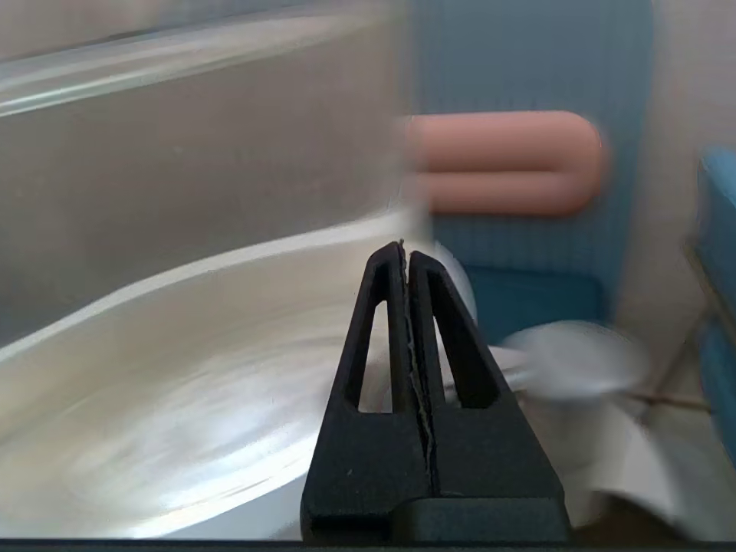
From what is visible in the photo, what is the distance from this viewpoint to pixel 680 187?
98.6 cm

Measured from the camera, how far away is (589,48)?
0.90 metres

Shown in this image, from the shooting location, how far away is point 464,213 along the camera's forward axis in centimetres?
114.3

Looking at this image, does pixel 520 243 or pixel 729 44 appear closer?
pixel 729 44

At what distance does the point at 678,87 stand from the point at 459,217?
0.47 metres

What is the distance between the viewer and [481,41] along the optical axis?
948 millimetres

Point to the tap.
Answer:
[570, 360]

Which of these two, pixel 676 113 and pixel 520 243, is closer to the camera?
pixel 676 113

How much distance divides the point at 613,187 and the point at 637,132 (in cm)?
11.3

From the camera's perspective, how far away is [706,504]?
1042mm

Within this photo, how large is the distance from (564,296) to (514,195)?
0.805ft

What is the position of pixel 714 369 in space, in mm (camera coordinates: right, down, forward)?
(611, 165, 890)

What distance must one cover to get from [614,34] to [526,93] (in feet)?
0.56

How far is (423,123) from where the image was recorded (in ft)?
3.46

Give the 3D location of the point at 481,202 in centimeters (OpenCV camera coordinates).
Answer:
(24.3, -15.6, 108.1)

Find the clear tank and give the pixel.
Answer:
(117, 176)

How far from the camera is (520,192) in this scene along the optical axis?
1044mm

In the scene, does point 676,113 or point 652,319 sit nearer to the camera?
point 676,113

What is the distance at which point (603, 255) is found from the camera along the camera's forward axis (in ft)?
3.61
